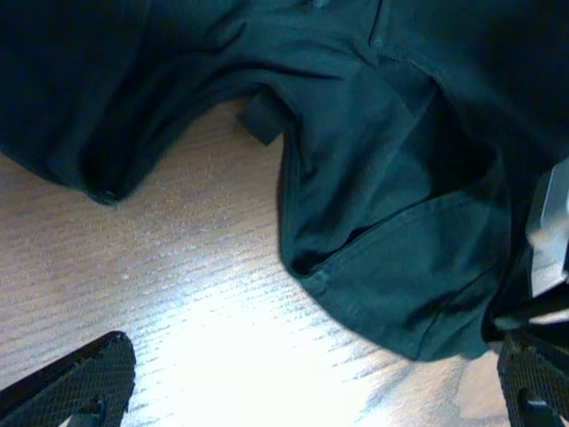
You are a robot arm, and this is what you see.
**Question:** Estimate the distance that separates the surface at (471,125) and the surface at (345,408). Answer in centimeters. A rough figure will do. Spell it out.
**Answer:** Eighteen centimetres

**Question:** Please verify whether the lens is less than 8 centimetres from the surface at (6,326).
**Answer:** No

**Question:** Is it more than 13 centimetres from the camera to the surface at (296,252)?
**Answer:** Yes

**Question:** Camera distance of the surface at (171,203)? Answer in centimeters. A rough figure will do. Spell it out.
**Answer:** Eighteen centimetres

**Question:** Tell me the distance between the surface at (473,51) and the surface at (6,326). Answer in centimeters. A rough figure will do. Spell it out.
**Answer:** Twenty-eight centimetres

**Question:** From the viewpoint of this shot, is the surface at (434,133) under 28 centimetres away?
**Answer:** Yes

